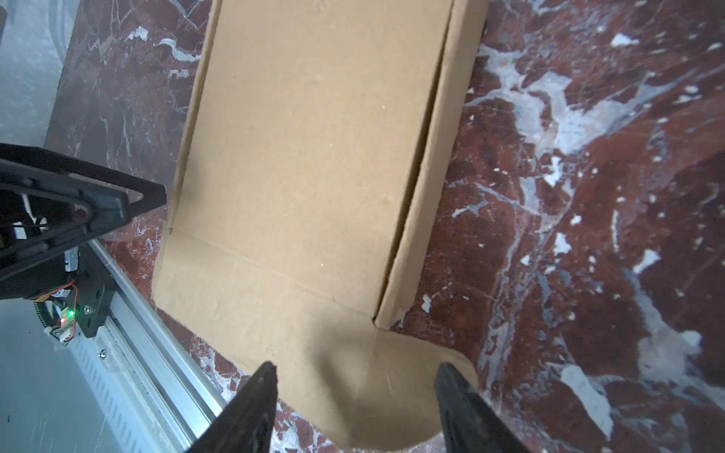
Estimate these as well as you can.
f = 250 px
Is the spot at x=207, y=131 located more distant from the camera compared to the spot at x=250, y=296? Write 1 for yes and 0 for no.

1

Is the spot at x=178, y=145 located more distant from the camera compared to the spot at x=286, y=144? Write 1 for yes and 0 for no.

1

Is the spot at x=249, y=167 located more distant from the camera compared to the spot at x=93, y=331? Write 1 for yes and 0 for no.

0

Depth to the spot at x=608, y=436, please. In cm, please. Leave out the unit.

10.6

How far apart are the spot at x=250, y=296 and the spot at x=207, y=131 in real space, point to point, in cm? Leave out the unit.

9.7

